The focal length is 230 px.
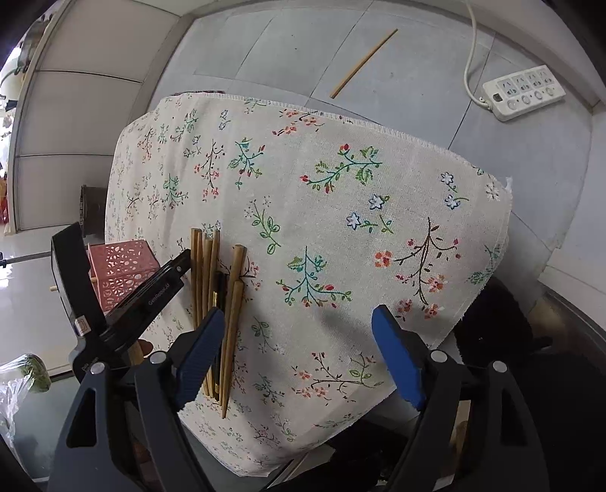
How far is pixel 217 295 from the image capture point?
0.710 feet

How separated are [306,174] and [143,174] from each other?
11.92 inches

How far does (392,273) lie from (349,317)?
0.042 metres

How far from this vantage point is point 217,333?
10.4 centimetres

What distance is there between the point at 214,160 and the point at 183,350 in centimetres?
18.0

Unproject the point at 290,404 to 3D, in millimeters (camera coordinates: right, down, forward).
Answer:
(-8, 148, 190)

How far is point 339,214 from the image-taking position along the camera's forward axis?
0.145 meters

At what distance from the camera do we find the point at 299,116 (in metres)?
0.158

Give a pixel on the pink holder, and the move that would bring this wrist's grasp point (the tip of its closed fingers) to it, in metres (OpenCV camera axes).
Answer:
(121, 272), offset (-0.235, -0.007, 0.112)

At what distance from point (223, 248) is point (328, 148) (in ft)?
0.424

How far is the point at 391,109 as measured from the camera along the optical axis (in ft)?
1.118

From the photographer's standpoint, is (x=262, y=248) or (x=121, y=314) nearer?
(x=121, y=314)

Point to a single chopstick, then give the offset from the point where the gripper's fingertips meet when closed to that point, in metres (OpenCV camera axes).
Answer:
[360,65], offset (0.122, -0.410, 0.220)

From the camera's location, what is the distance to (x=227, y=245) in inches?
8.08

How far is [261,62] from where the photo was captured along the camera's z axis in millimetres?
471

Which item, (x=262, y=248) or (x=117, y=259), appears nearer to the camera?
(x=262, y=248)

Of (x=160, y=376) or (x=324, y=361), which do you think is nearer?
(x=160, y=376)

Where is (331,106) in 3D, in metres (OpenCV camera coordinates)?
(0.066, -0.288, 0.398)

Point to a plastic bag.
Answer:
(14, 393)

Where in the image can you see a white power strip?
[524, 92]

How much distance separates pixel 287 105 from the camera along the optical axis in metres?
0.169
